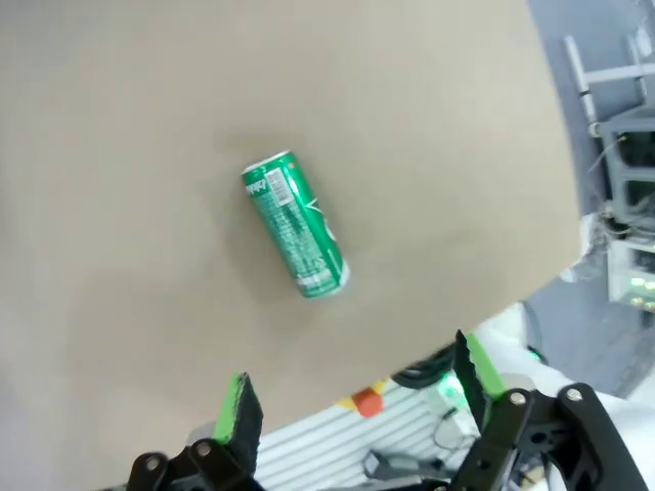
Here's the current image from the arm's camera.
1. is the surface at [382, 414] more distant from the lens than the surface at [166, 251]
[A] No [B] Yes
[B]
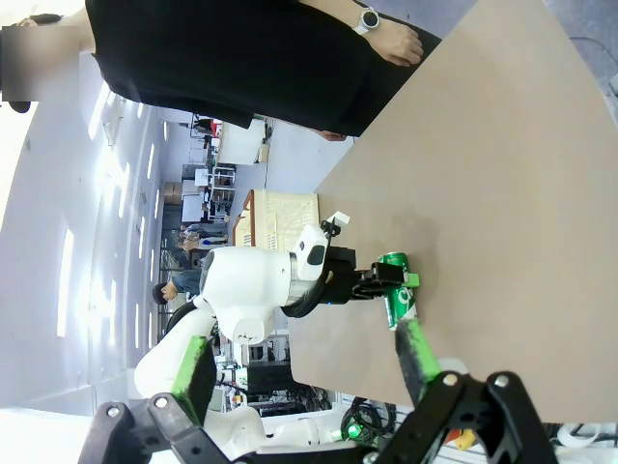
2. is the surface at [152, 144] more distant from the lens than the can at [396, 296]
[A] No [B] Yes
[B]
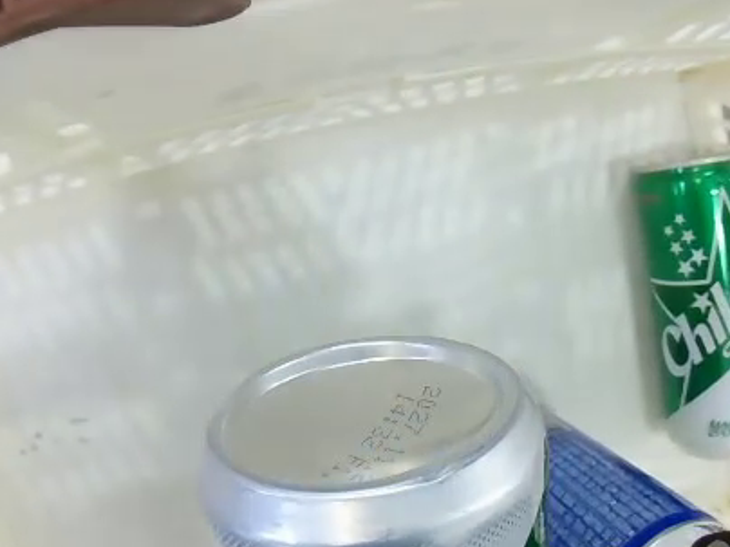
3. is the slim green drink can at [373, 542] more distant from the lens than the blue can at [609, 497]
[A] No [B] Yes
[A]
